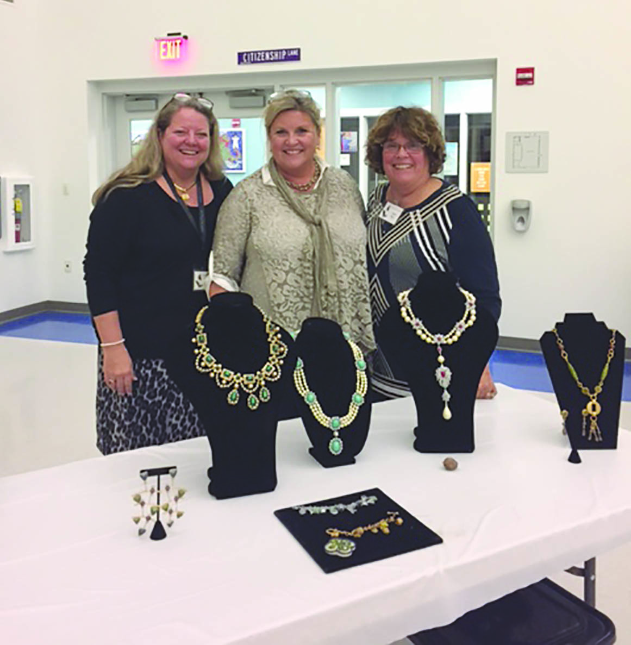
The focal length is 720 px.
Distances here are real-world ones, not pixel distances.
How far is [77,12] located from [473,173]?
12.0 feet

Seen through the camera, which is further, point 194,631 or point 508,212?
point 508,212

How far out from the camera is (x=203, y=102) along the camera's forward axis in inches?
80.6

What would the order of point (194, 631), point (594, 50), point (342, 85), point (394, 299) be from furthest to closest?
point (342, 85), point (594, 50), point (394, 299), point (194, 631)

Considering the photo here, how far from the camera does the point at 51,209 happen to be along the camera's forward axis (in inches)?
263

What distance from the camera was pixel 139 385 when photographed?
79.9 inches

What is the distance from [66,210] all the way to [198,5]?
2.19 m

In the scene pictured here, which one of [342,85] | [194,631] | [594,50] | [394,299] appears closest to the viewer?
[194,631]

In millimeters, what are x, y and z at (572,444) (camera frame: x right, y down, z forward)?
(559, 265, 1564)

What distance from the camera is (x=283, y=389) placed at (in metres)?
1.39

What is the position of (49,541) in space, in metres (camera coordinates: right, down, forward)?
(-0.44, 0.36, 1.19)

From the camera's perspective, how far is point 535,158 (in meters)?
5.02

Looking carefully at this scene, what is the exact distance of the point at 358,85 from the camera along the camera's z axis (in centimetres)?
571

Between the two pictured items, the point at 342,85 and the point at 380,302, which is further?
the point at 342,85

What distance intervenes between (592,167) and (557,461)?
388 centimetres

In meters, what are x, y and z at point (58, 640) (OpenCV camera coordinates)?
(-0.34, 0.42, 0.94)

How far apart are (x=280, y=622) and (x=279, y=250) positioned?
115cm

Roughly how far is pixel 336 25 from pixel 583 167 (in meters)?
2.10

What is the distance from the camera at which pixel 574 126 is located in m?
4.89

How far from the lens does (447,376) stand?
1.55 m

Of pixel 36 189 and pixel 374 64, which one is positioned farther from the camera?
pixel 36 189

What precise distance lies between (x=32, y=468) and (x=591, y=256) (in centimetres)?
383

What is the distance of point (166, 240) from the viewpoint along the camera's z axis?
1982 mm
